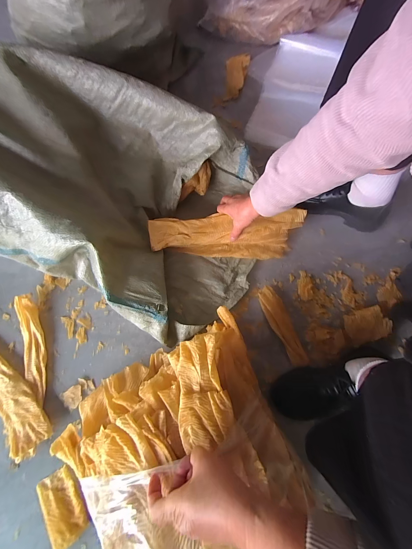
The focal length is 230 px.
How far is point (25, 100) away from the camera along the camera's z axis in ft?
1.434

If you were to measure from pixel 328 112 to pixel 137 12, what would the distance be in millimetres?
582

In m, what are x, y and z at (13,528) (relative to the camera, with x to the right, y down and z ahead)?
(-0.379, 0.499, 0.452)

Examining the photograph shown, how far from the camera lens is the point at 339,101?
259 millimetres

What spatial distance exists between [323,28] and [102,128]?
2.587 feet

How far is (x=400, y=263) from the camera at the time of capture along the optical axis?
0.563 m

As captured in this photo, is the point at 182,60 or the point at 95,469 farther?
the point at 182,60

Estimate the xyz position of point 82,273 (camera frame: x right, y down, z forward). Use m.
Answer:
(-0.268, -0.002, 0.498)

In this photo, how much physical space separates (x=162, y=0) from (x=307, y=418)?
3.269 feet

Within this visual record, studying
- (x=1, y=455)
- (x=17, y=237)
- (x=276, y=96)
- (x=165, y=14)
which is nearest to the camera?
(x=17, y=237)

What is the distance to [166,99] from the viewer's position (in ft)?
1.635

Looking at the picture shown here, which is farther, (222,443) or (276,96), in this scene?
(276,96)

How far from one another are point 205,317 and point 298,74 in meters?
0.766

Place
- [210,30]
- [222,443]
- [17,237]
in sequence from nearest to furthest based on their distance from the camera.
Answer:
[222,443]
[17,237]
[210,30]

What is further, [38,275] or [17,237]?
[38,275]

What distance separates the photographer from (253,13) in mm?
660

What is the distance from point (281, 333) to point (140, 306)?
12.38 inches

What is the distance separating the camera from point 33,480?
0.470 metres

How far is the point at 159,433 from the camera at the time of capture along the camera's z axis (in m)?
0.322

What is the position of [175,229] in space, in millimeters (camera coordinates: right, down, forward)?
(-72, -106, 546)

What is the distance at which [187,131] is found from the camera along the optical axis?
1.757 feet

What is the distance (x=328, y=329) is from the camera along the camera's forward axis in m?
0.524

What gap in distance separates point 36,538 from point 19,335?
0.397m
